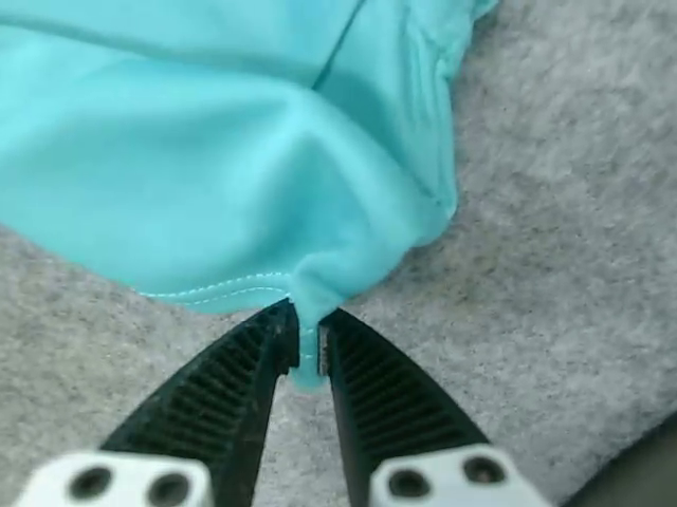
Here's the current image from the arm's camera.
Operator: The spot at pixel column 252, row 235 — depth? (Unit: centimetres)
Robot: 12.6 centimetres
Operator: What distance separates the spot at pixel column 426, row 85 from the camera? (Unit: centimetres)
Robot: 11.0 centimetres
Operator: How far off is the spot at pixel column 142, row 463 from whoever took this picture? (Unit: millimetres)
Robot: 75 millimetres
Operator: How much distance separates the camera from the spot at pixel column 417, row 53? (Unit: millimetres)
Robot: 108 millimetres
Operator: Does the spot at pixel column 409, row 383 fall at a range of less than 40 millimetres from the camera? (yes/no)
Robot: no
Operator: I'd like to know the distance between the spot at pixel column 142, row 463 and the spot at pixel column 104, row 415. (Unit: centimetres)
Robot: 10.9 centimetres
